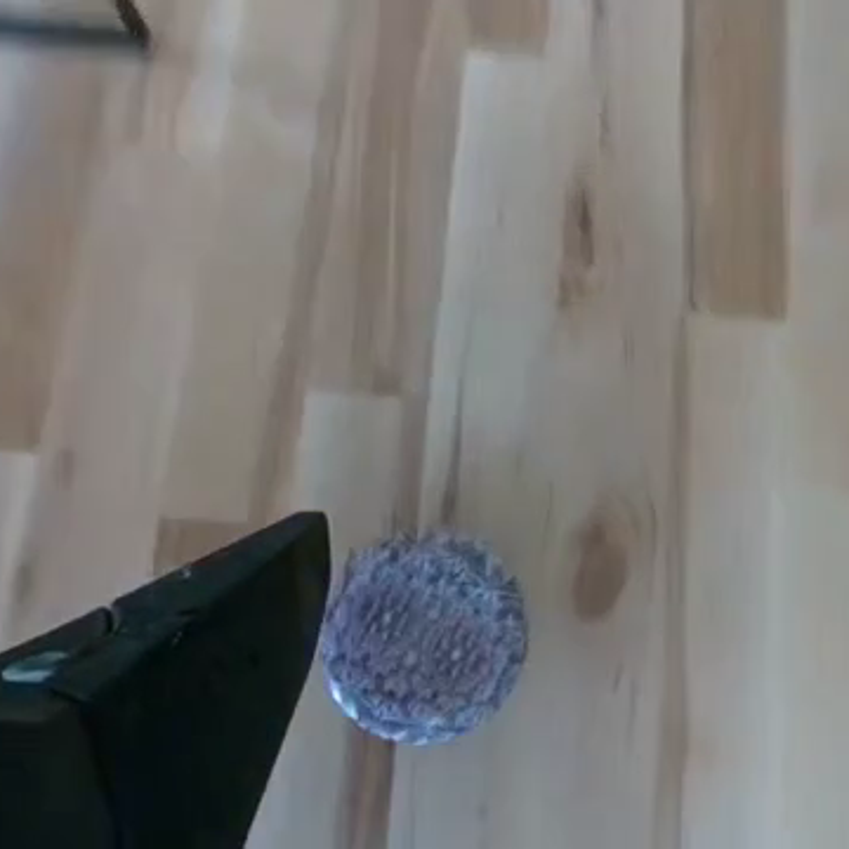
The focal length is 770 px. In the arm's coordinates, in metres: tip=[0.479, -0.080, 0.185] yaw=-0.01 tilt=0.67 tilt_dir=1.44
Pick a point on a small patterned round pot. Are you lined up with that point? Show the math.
Small patterned round pot: at (425, 637)
Where the gripper would land if it went straight down: (533, 625)
Gap right in the image ≈ -0.032 m
Gap up in the image ≈ -0.003 m
Image right, in the arm's axes = (cos(yaw), sin(yaw)) = (cos(-0.01), sin(-0.01)) = (1.000, -0.010)
Image up, in the arm's axes = (-sin(yaw), cos(yaw)) = (0.010, 1.000)
Move = gap right × image right + gap up × image up = -0.032 × (1.000, -0.010) + (-0.003) × (0.010, 1.000) = (-0.032, -0.003) m
Target = tip + move = (0.479, -0.080) + (-0.032, -0.003) = (0.447, -0.083) m
Distance to move = √((-0.032)² + (-0.003)²) = 0.032 m
Lined up (within 0.02 m)? 0.032 ≥ 0.02, so no
